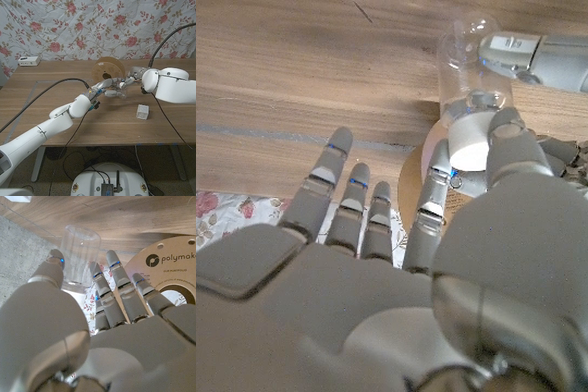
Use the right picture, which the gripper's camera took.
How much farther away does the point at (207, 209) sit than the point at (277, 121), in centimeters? 23.7
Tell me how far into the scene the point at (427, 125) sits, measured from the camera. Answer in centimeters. 35.3
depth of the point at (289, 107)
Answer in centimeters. 33.8
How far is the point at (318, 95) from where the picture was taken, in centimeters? 31.8
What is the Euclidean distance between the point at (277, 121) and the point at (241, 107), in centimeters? 4.5
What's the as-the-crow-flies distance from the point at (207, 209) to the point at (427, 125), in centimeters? 56.6
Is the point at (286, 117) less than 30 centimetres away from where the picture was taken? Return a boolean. false
